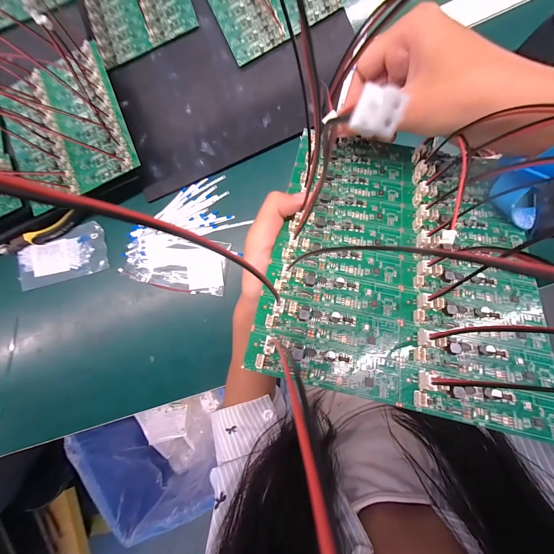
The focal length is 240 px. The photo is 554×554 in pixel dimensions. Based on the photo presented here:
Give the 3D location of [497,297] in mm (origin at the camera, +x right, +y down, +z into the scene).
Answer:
(137, 13, 146)

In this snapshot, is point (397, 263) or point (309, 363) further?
point (397, 263)

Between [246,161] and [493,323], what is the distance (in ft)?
1.083

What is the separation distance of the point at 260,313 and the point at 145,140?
0.370 metres

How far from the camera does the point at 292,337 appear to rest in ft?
0.444

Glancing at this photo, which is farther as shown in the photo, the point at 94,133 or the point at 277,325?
the point at 94,133

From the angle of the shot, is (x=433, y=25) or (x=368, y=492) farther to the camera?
(x=368, y=492)

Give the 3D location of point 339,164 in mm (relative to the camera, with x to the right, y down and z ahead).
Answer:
(50, -90, 189)

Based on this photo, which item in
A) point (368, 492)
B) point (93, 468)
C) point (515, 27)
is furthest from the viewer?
point (93, 468)

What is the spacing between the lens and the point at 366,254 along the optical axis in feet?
0.518

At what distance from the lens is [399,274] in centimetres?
15.2

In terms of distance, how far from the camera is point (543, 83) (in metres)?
0.125

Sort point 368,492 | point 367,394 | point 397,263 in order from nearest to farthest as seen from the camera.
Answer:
point 367,394 < point 397,263 < point 368,492

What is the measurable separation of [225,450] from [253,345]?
0.662ft

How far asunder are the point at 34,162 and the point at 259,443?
18.37 inches

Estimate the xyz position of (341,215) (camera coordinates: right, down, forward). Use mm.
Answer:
(46, -44, 170)

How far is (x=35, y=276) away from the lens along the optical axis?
38.6 centimetres

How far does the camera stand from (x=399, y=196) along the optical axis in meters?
0.178

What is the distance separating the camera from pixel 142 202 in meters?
0.376

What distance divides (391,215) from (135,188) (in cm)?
37.4

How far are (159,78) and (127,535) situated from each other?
0.917 m

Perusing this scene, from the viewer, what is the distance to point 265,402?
0.263 metres

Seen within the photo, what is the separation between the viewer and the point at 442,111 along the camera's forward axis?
13.8cm
